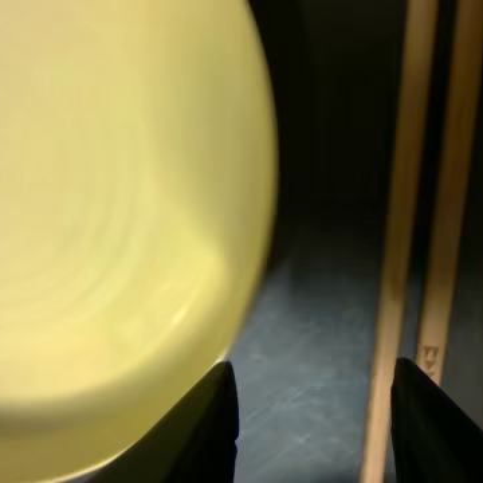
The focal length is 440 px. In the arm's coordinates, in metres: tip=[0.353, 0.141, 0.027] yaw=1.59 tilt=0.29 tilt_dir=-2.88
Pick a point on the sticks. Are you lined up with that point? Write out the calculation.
Sticks: at (415, 161)
Spot straight below the gripper: (313, 342)
Gap right in the image ≈ 0.026 m
Gap up in the image ≈ 0.053 m
Image right, in the arm's axes = (cos(yaw), sin(yaw)) = (cos(1.59), sin(1.59)) = (-0.019, 1.000)
Image up, in the arm's axes = (-sin(yaw), cos(yaw)) = (-1.000, -0.019)
Move = gap right × image right + gap up × image up = 0.026 × (-0.019, 1.000) + 0.053 × (-1.000, -0.019) = (-0.053, 0.025) m
Target = tip + move = (0.353, 0.141) + (-0.053, 0.025) = (0.300, 0.166) m
Distance to move = √((-0.053)² + 0.025²) = 0.059 m
Lined up (within 0.02 m)? 0.059 ≥ 0.02, so no
